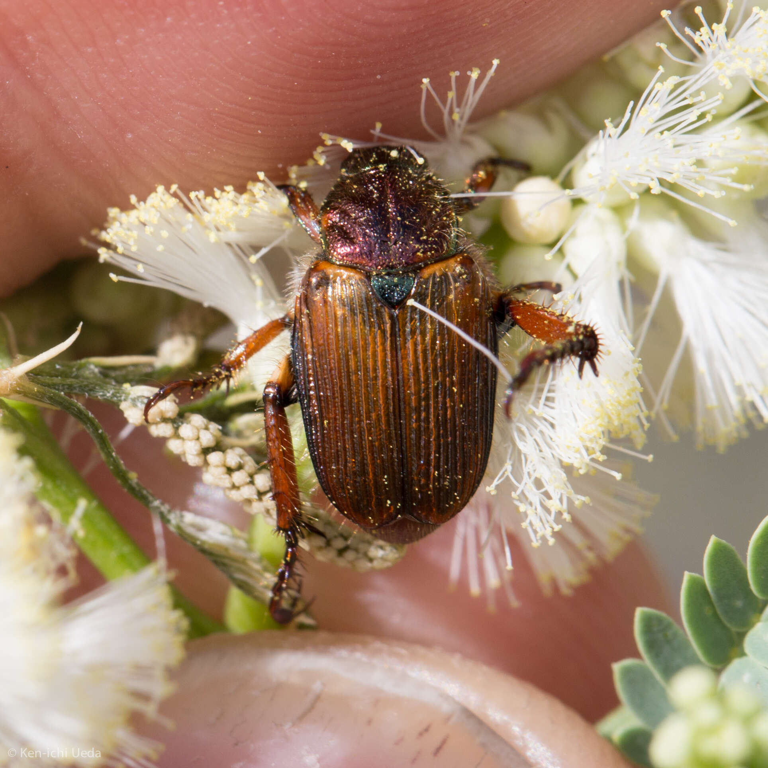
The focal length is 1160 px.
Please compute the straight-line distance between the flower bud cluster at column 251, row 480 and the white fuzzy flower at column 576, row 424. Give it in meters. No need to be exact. approx 0.01 meters
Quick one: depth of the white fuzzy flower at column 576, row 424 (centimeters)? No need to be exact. The camera is 3 centimeters from the white fuzzy flower at column 576, row 424.
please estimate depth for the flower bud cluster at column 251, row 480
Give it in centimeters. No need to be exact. Its depth is about 3 centimeters.
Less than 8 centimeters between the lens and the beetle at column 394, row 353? yes
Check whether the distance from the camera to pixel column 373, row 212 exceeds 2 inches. no
